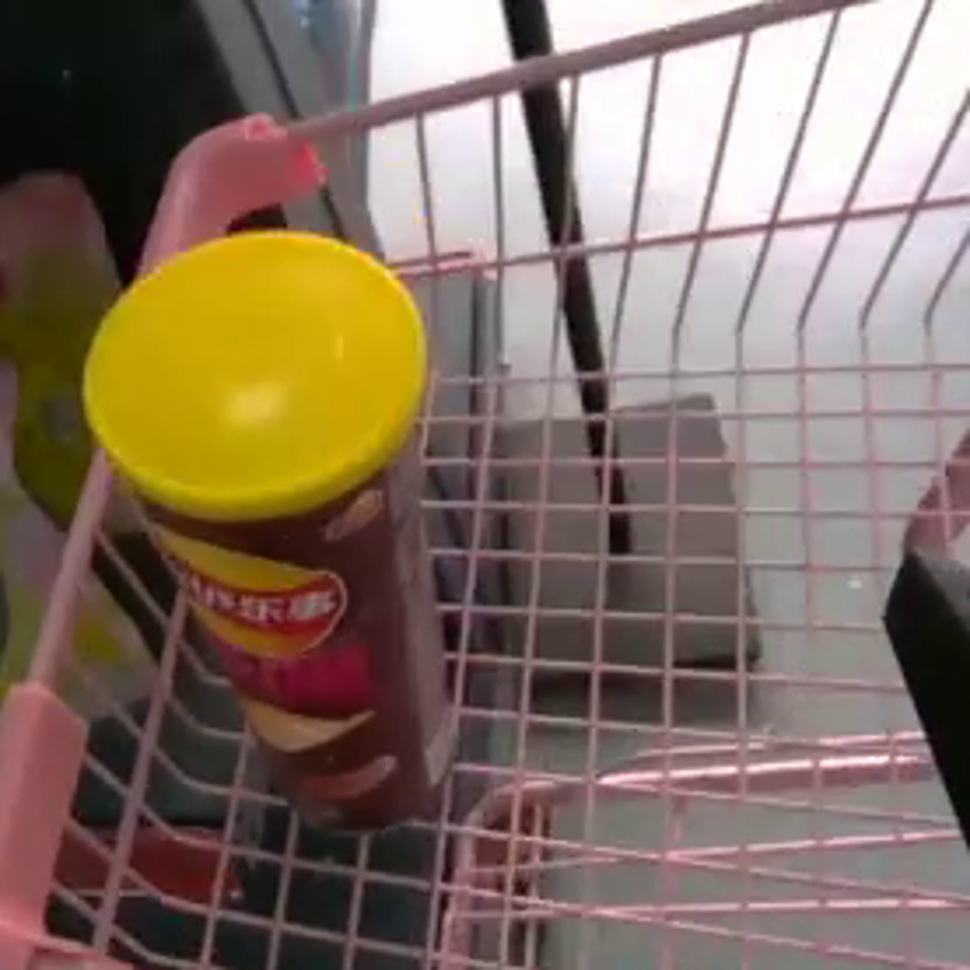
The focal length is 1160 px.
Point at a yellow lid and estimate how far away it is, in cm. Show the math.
Location: (260, 344)
Opposite edges: (85, 376), (421, 376)
Size in the image = 421 - 85 = 336 px
Physical size: about 7.1 cm
Distance from the camera = focal length * physical size / size in the image = 1160 * 7.1 / 336 = 24.5 cm
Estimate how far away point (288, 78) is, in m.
0.628
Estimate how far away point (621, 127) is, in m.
1.350
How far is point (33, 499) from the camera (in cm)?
45.7
